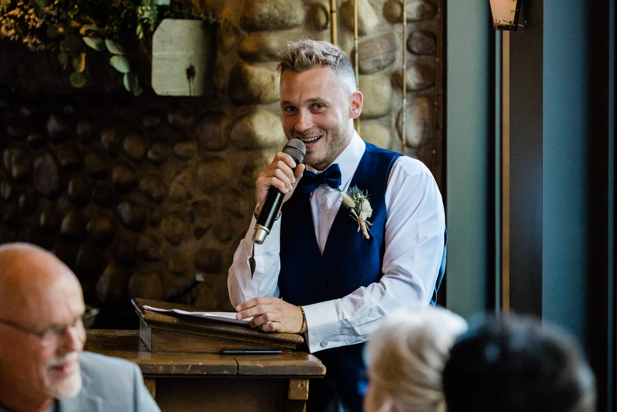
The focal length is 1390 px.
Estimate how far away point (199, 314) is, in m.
3.600
